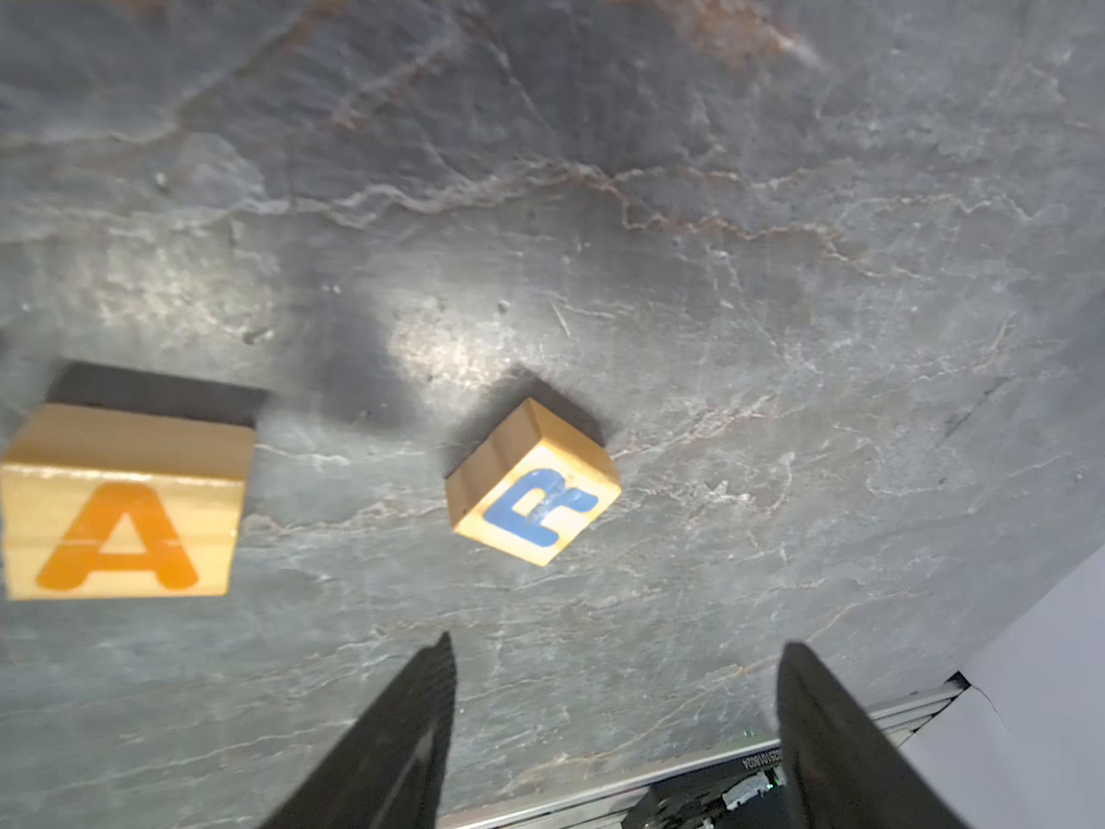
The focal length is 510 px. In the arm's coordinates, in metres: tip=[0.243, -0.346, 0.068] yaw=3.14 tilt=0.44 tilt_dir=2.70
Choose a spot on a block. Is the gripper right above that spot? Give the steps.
Block: at (537, 483)
Going straight down, the gripper lands at: (541, 521)
Gap right in the image ≈ 0.001 m
Gap up in the image ≈ 0.013 m
Image right, in the arm's axes = (cos(yaw), sin(yaw)) = (cos(3.14), sin(3.14)) = (-1.000, 0.002)
Image up, in the arm's axes = (-sin(yaw), cos(yaw)) = (-0.002, -1.000)
Move = gap right × image right + gap up × image up = 0.001 × (-1.000, 0.002) + 0.013 × (-0.002, -1.000) = (-0.001, -0.013) m
New position = tip + move = (0.243, -0.346) + (-0.001, -0.013) = (0.242, -0.359) m
Length of the move = √((-0.001)² + (-0.013)²) = 0.013 m
Lined up (within 0.02 m)? 0.013 < 0.02, so yes
